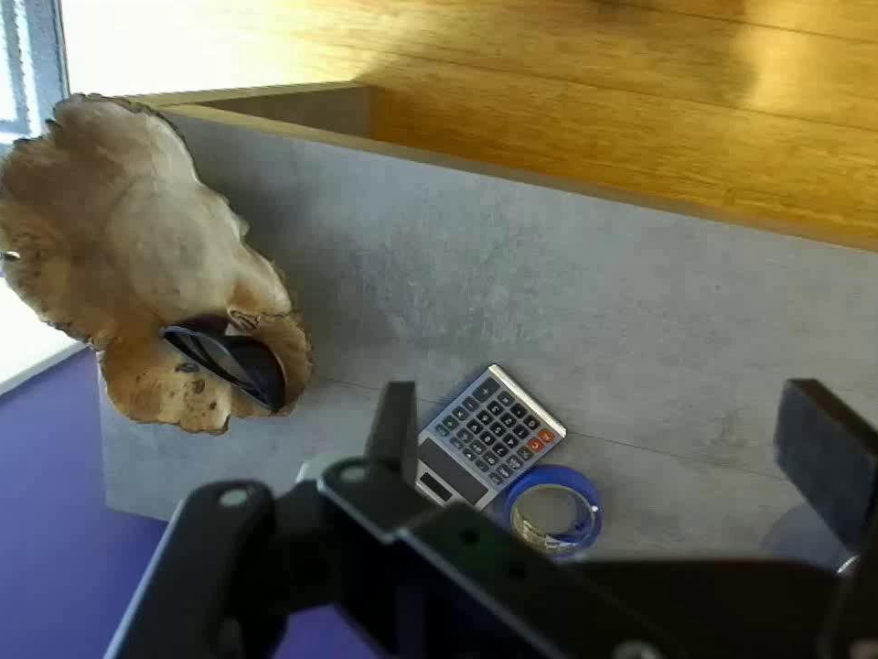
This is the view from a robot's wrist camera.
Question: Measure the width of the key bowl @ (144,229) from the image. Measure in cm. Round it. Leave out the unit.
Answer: 29

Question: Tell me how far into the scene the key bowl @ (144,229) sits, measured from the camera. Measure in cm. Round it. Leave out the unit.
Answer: 61

